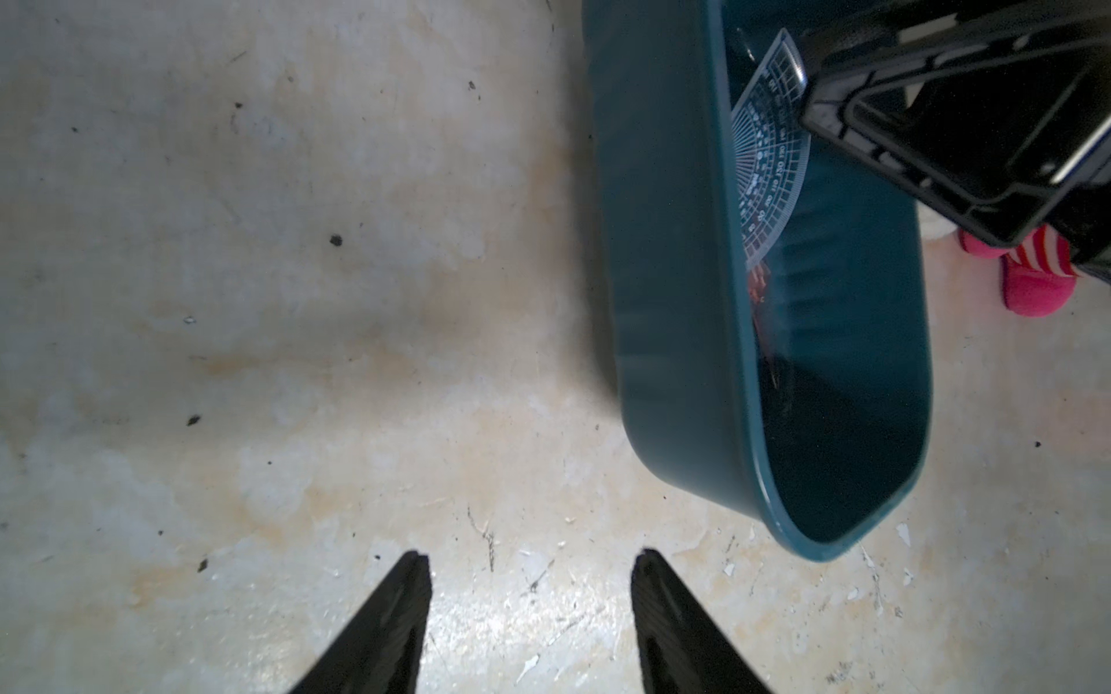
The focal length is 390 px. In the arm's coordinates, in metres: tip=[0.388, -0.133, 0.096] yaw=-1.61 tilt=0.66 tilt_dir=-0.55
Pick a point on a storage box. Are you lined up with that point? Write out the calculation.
Storage box: at (661, 240)
Where the gripper would land if it went straight down: (470, 488)
Offset right in the image ≈ 0.049 m
Offset up in the image ≈ 0.087 m
Image right, in the arm's axes = (cos(yaw), sin(yaw)) = (cos(-1.61), sin(-1.61)) = (-0.039, -0.999)
Image up, in the arm's axes = (-sin(yaw), cos(yaw)) = (0.999, -0.039)
Move = offset right · image right + offset up · image up = 0.049 · (-0.039, -0.999) + 0.087 · (0.999, -0.039) = (0.085, -0.052) m
New position = tip + move = (0.388, -0.133) + (0.085, -0.052) = (0.473, -0.185) m
Distance to move = √(0.085² + (-0.052)²) = 0.100 m
Lined up (within 0.02 m)? 0.100 ≥ 0.02, so no
